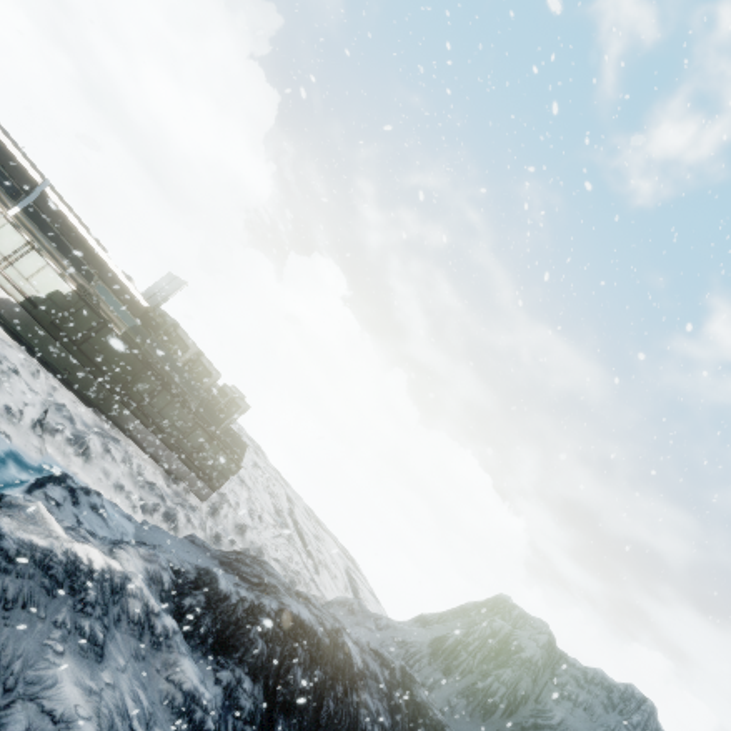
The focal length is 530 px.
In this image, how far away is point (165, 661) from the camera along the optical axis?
31.6 ft

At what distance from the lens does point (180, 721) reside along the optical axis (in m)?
9.10

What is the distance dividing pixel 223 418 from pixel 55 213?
1118 cm

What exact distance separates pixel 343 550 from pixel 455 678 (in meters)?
39.4

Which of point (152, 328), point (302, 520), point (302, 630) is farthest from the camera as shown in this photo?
point (302, 520)

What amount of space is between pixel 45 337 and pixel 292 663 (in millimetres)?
14953

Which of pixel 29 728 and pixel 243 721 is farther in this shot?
pixel 243 721

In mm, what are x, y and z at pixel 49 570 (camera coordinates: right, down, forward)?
(-4584, 2988, 7387)

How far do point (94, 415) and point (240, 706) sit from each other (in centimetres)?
1412

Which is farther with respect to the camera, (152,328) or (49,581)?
(152,328)

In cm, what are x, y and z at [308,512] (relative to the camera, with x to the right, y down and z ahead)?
(-691, 1782, 6234)

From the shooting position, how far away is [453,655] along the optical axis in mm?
30505

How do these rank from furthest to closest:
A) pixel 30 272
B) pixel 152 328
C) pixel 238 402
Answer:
pixel 238 402 > pixel 152 328 > pixel 30 272

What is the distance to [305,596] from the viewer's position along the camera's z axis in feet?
70.0

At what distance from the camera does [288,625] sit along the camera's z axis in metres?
14.8

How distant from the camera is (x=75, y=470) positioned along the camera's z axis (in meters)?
16.8

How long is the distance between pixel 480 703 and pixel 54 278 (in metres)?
29.4

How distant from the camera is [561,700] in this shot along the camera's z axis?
29.5 m

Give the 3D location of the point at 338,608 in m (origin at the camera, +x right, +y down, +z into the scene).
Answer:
(-1.84, 16.24, 34.04)

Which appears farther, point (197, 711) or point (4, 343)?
point (4, 343)

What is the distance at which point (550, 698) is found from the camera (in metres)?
29.5

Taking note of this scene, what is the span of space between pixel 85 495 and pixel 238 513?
60.8ft

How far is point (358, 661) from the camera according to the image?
18.6m
